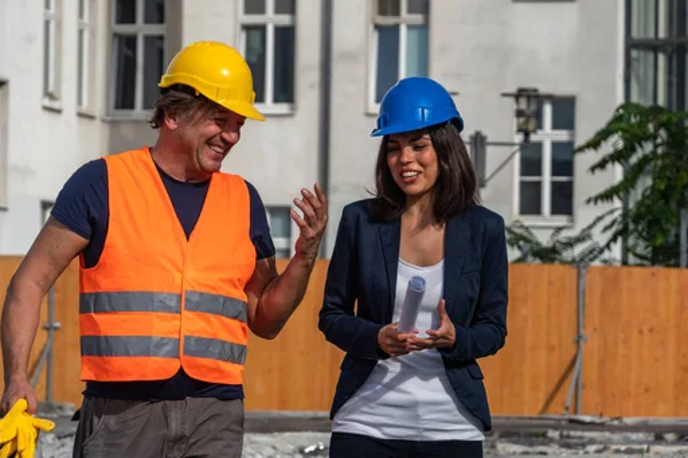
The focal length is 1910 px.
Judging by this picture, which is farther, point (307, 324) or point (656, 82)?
point (656, 82)

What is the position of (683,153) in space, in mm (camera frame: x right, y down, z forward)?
(4773, -1058, 26831)

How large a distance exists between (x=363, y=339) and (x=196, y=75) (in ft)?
3.24

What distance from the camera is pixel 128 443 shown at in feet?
18.2

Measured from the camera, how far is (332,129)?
32.7m

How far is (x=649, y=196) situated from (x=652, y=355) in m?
3.70

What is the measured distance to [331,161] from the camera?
32597 millimetres

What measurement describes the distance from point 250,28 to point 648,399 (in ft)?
40.9

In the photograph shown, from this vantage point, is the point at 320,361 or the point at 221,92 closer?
the point at 221,92

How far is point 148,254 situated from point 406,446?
0.96m

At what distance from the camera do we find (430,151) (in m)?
5.90

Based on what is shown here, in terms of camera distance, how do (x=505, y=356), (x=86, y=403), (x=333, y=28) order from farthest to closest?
(x=333, y=28), (x=505, y=356), (x=86, y=403)

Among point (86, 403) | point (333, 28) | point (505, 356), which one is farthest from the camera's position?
point (333, 28)

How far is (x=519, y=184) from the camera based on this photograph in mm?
32564

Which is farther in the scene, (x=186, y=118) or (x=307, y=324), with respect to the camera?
(x=307, y=324)

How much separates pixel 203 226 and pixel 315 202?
37 cm

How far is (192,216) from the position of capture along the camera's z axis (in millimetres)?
5781

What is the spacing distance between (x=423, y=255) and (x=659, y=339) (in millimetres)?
18145

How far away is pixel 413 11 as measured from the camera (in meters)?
32.9

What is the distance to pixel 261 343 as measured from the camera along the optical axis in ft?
76.7

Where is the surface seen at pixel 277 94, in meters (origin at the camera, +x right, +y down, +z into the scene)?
(-1.17, -2.36, 33.47)

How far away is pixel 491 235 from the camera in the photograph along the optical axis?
5.93m

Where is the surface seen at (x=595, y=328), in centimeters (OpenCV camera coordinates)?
(312, 123, 2362)
